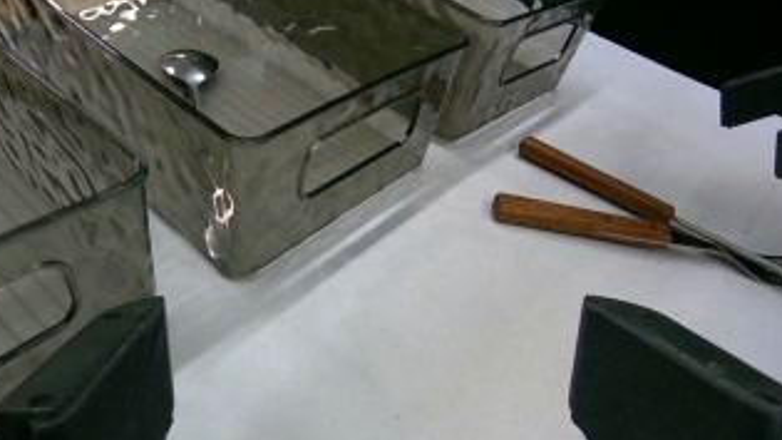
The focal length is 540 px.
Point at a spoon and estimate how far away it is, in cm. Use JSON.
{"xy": [184, 63], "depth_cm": 34.2}
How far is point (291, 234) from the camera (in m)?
0.251
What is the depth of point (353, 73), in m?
0.330
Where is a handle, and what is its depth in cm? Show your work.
Position in the image: (517, 210)
Edges: (492, 206), (668, 236)
Size in the image = √((668 − 492)² + (236 − 206)²) = 179 px
Physical size ≈ 9.9 cm
Distance from the camera = focal length × physical size / size in the image = 540 × 9.9 / 179 = 29.9 cm
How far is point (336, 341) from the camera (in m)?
0.233
